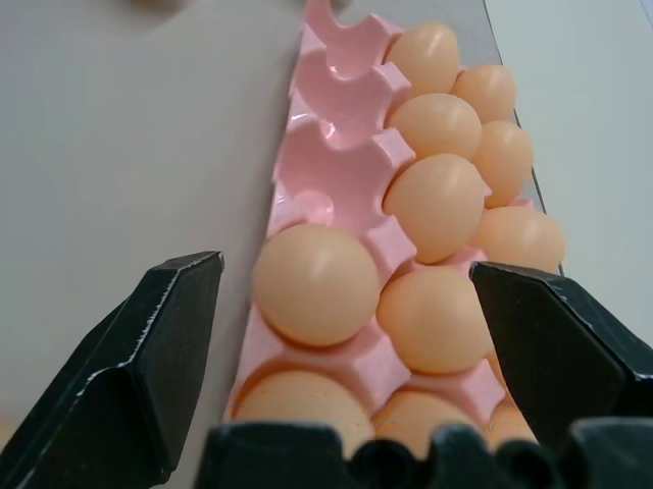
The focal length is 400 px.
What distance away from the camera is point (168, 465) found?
0.216 feet

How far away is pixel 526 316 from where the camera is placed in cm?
7.8

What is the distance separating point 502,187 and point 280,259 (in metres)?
0.133

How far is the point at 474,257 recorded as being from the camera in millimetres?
171

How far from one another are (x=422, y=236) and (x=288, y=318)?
71 mm

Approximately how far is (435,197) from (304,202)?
0.054m

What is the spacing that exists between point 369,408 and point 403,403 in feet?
0.051

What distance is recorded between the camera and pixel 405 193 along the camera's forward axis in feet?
0.554

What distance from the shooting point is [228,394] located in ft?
0.466

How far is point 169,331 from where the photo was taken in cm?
6.7

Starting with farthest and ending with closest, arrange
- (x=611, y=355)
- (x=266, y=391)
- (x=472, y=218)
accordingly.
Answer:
1. (x=472, y=218)
2. (x=266, y=391)
3. (x=611, y=355)

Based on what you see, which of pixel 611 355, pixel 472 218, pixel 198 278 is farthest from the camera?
pixel 472 218

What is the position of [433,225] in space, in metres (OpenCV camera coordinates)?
(0.045, -0.007, 0.163)

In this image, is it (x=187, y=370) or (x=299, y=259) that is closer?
(x=187, y=370)

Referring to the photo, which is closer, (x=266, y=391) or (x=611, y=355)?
(x=611, y=355)

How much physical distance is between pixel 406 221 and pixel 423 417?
7.4 centimetres

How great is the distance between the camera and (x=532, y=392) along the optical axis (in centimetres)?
7.8

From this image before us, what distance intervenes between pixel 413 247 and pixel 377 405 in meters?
0.061

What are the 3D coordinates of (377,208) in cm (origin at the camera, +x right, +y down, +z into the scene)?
(2.3, -1.5, 16.9)

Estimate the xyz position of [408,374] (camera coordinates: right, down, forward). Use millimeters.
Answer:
(31, 46, 141)

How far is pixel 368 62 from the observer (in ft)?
0.717

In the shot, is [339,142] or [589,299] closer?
[589,299]

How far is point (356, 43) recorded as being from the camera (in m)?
0.218
